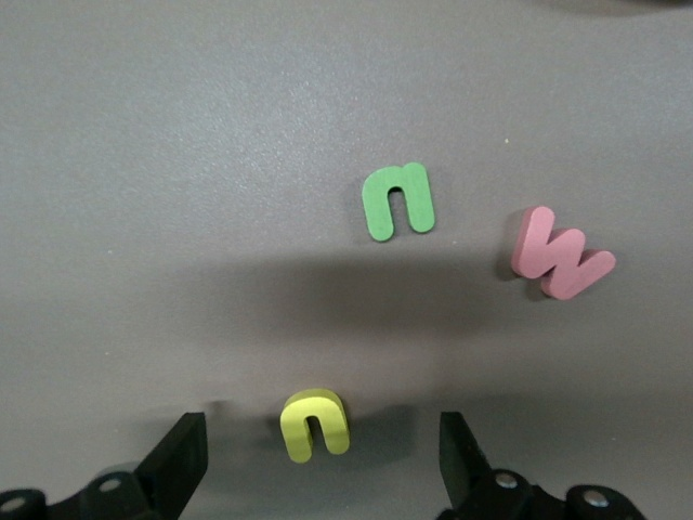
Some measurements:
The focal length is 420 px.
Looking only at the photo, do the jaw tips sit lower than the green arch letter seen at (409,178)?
Yes
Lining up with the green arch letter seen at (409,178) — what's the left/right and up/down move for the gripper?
Right 1.2 inches, up 3.7 inches
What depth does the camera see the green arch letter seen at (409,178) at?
Around 5.6 inches
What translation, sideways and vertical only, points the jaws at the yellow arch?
Left 0.0 inches, up 0.5 inches
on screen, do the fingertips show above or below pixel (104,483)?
Above
